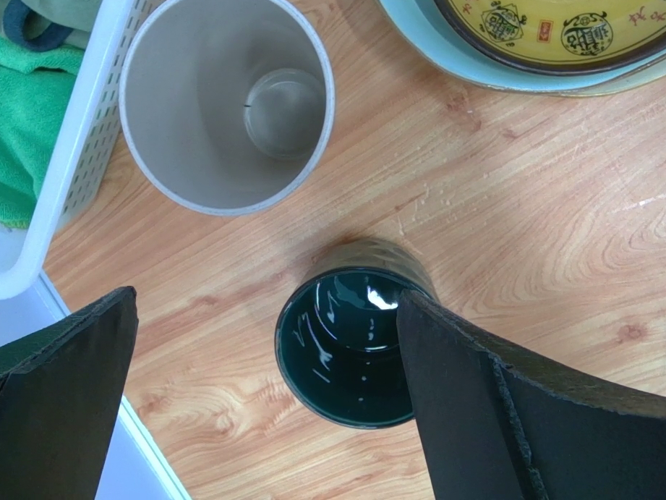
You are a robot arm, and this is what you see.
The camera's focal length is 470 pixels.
Taking the small dark yellow-patterned plate at pixel column 582, row 17 as reference, does the beige tumbler at pixel column 225, row 95 lie to the right or left of it in the picture?
left
Moving the dark green mug at pixel column 343, row 349 toward the small dark yellow-patterned plate at pixel column 582, row 17: is that a move to the left or to the right in this view?
right
From what you can see on screen, is the dark green mug at pixel column 343, row 349 up or down from the small dark yellow-patterned plate at pixel column 582, row 17?
down
